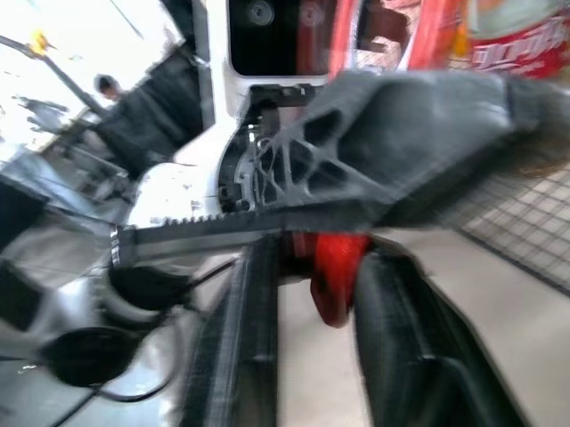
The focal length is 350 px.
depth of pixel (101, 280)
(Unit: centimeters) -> 25.6 centimeters
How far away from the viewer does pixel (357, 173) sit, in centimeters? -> 6.4 centimeters
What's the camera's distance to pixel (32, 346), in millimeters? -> 251 millimeters
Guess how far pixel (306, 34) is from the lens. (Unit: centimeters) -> 12.6 centimeters
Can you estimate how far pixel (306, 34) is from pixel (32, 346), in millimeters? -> 277 millimeters
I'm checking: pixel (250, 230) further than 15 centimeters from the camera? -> no
